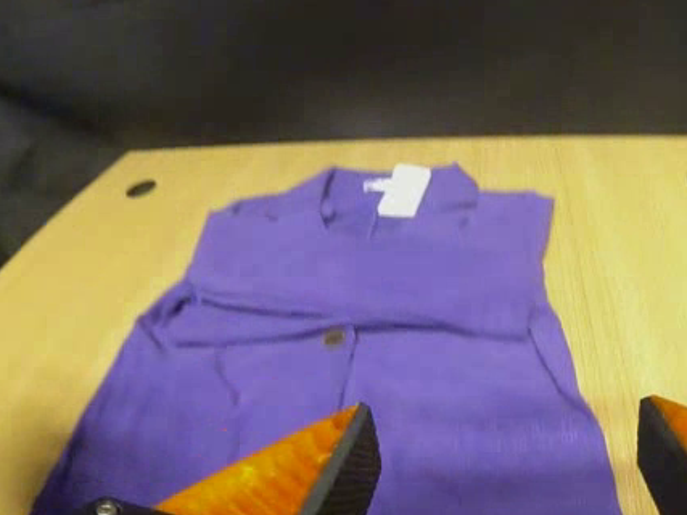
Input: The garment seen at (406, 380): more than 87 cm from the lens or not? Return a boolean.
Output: False
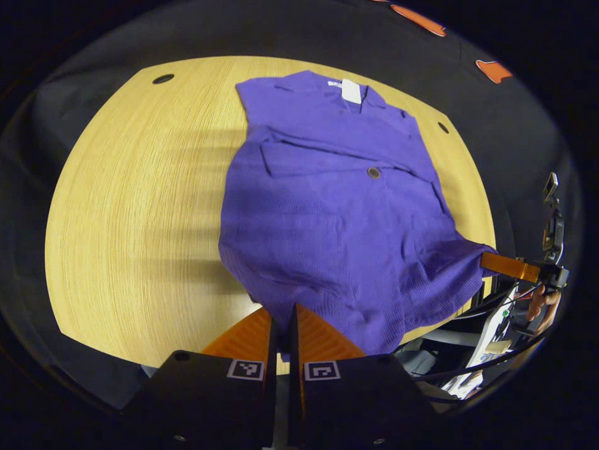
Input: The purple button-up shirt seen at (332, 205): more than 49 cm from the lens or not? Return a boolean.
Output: False
